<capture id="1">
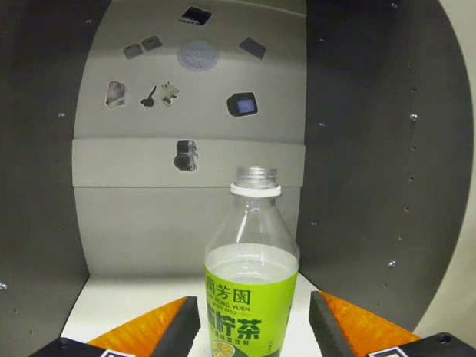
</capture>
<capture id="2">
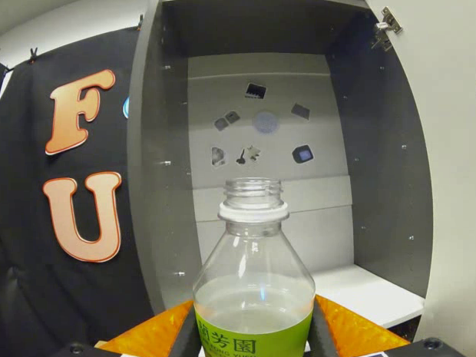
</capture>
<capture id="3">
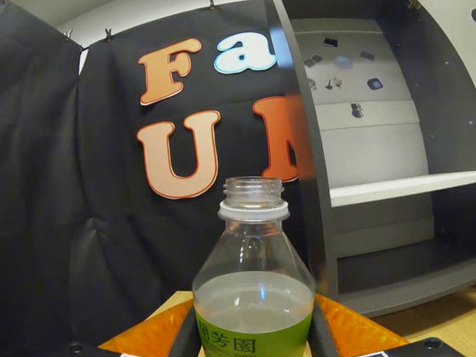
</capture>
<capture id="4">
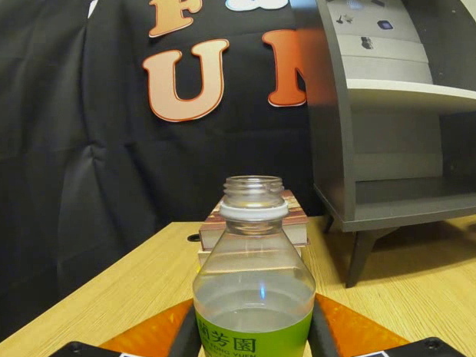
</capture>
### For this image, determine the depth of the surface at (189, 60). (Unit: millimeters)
747

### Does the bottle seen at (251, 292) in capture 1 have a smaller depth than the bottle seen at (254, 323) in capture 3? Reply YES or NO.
NO

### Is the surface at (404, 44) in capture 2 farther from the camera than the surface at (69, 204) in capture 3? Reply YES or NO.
NO

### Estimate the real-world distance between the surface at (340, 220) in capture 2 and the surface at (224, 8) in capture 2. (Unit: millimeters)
573

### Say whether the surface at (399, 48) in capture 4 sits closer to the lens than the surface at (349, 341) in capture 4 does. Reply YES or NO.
NO

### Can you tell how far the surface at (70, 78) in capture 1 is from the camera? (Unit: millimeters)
250

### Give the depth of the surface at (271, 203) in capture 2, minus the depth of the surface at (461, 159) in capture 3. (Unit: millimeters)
-269

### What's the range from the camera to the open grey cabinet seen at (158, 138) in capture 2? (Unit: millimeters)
293

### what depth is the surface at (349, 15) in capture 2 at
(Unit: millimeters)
378

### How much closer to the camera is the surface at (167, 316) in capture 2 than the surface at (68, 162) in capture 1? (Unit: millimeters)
175

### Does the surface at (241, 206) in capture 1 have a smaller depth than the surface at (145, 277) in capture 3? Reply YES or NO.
YES

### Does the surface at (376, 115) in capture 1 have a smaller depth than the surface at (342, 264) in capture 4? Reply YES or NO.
YES

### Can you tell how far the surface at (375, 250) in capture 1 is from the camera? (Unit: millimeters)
228

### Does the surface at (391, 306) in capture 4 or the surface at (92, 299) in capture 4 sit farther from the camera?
surface at (92, 299) in capture 4

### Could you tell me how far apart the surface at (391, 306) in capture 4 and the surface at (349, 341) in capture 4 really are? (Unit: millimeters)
278

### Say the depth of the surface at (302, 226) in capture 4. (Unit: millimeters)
357

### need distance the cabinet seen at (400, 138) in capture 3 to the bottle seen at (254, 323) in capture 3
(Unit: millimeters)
656

